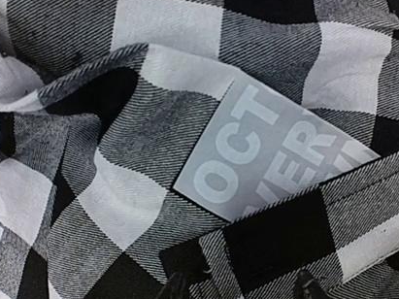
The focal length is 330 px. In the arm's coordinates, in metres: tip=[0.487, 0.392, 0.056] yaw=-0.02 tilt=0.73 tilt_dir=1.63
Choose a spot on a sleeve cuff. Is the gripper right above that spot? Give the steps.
Sleeve cuff: pixel (350, 224)
Going straight down, the gripper lands at: (243, 275)
Gap right in the picture ≈ 0.041 m
Gap up in the picture ≈ 0.016 m
Picture right, in the arm's axes = (cos(yaw), sin(yaw)) = (cos(-0.02), sin(-0.02)) = (1.000, -0.020)
Picture up, in the arm's axes = (-sin(yaw), cos(yaw)) = (0.020, 1.000)
Move = gap right × picture right + gap up × picture up = 0.041 × (1.000, -0.020) + 0.016 × (0.020, 1.000) = (0.041, 0.015) m
Target = tip + move = (0.487, 0.392) + (0.041, 0.015) = (0.528, 0.407) m
Distance to move = √(0.041² + 0.015²) = 0.044 m
Lined up (within 0.02 m)? 0.044 ≥ 0.02, so no
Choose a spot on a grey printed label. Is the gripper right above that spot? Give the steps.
Grey printed label: pixel (263, 151)
Going straight down, the gripper lands at: (243, 275)
Gap right in the picture ≈ 0.009 m
Gap up in the picture ≈ 0.044 m
Picture right, in the arm's axes = (cos(yaw), sin(yaw)) = (cos(-0.02), sin(-0.02)) = (1.000, -0.020)
Picture up, in the arm's axes = (-sin(yaw), cos(yaw)) = (0.020, 1.000)
Move = gap right × picture right + gap up × picture up = 0.009 × (1.000, -0.020) + 0.044 × (0.020, 1.000) = (0.010, 0.044) m
Target = tip + move = (0.487, 0.392) + (0.010, 0.044) = (0.497, 0.436) m
Distance to move = √(0.010² + 0.044²) = 0.045 m
Lined up (within 0.02 m)? 0.045 ≥ 0.02, so no
